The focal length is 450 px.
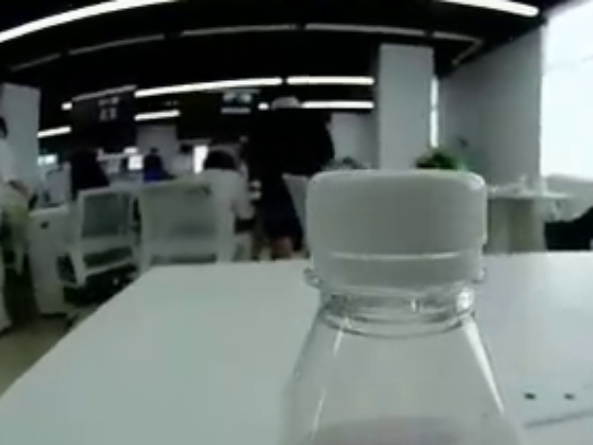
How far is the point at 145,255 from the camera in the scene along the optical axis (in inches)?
98.74

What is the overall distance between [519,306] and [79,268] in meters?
2.60

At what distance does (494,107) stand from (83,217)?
14.899ft

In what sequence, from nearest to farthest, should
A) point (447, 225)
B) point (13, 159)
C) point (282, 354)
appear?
point (447, 225)
point (282, 354)
point (13, 159)

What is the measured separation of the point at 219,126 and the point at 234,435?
118.60 inches

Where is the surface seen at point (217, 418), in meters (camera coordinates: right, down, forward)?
(-0.064, 0.142, 0.311)

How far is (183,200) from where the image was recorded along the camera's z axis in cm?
246.4

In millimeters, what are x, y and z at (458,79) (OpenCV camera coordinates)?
(2220, -2119, 5957)

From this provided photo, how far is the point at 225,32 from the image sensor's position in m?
5.08

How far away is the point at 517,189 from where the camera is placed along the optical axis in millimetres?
3134

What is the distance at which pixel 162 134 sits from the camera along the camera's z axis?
5587mm

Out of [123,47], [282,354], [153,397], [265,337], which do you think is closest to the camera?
[153,397]

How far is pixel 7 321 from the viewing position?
105.82 inches

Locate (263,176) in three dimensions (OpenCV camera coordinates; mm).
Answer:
(-189, -259, 2549)

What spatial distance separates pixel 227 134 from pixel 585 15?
322.4cm

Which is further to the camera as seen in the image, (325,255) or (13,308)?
(13,308)

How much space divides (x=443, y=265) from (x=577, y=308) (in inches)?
21.64

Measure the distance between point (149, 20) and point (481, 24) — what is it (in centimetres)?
388.4

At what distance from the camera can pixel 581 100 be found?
3.29 meters

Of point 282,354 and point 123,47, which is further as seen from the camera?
point 123,47

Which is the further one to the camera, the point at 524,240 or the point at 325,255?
the point at 524,240

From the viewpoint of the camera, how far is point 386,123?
18.057 ft

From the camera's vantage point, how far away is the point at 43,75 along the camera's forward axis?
5133 mm
